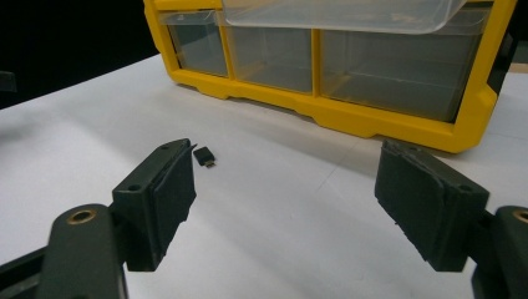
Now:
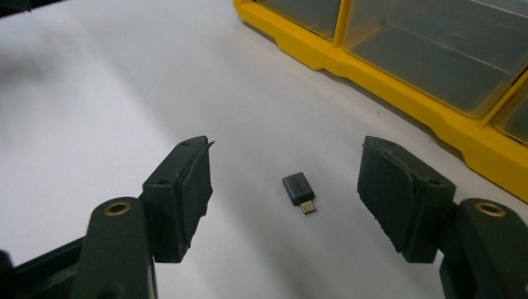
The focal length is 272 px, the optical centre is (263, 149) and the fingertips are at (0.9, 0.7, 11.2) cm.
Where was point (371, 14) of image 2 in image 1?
[253, 59]
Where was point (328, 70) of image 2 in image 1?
[231, 96]
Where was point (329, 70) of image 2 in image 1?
[231, 95]
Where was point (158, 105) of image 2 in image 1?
[113, 137]
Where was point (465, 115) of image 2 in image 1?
[304, 94]
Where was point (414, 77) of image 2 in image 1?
[276, 82]
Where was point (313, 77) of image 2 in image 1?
[223, 104]
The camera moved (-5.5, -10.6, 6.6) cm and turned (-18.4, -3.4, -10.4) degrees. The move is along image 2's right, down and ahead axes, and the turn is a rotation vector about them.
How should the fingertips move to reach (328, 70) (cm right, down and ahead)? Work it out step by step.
In image 1: (231, 96)
Lens distortion: small
Without the rotation = (231, 96) rotated by (18.4, 3.4, 10.4) degrees = (264, -8)
Disparity in y = -8 − 70 = -78 px
Pixels from centre = -8 − 149 = -157 px
Depth = (focal length × move down − pixels from centre × move ahead) ÷ disparity = (272 × (-10.6) − (-157) × 6.6) ÷ (-78) = (-2883.2 − (-1036.2)) ÷ (-78) = -1847 ÷ (-78) = 23.7 cm
Right of the camera = (x − centre x) × depth ÷ focal length = (328 − 263) × 23.7 ÷ 272 = 5.7 cm
Down from the camera = (y − centre y) × depth ÷ focal length = (70 − 149) × 23.7 ÷ 272 = -6.9 cm
Offset = (right, down, depth) − fingertips = (5.7, -6.9, 23.7) − (0.9, 0.7, 11.2) = (4.8, -7.6, 12.5) cm
Would the fingertips close on that exact spot? no
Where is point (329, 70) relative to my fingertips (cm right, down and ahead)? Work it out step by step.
In image 1: (231, 95)
Lens distortion: small
Without the rotation = (231, 95) rotated by (18.4, 3.4, 10.4) degrees = (264, -9)
Disparity in y = -9 − 70 = -79 px
Pixels from centre = -9 − 149 = -158 px
Depth = (focal length × move down − pixels from centre × move ahead) ÷ disparity = (272 × (-10.6) − (-158) × 6.6) ÷ (-79) = (-2883.2 − (-1042.8)) ÷ (-79) = -1840.4 ÷ (-79) = 23.3 cm
Right of the camera = (x − centre x) × depth ÷ focal length = (329 − 263) × 23.3 ÷ 272 = 5.7 cm
Down from the camera = (y − centre y) × depth ÷ focal length = (70 − 149) × 23.3 ÷ 272 = -6.8 cm
Offset = (right, down, depth) − fingertips = (5.7, -6.8, 23.3) − (0.9, 0.7, 11.2) = (4.8, -7.5, 12.1) cm
Would the fingertips close on that exact spot? no
